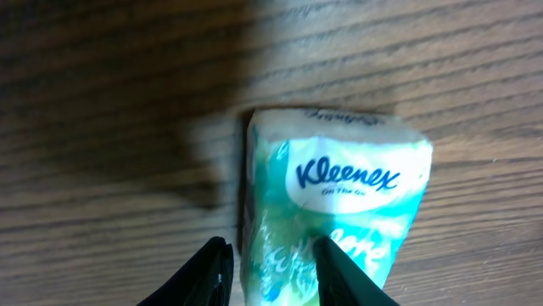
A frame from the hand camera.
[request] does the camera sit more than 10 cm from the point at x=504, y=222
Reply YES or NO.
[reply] YES.
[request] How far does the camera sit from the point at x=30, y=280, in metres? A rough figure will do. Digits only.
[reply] 0.11
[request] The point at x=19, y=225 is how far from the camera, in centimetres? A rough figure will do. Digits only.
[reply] 9
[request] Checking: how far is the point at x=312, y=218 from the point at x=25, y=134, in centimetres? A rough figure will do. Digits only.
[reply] 9
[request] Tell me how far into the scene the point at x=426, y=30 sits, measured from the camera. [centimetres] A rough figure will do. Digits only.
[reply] 8
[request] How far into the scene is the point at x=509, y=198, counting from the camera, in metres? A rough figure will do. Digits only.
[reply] 0.13
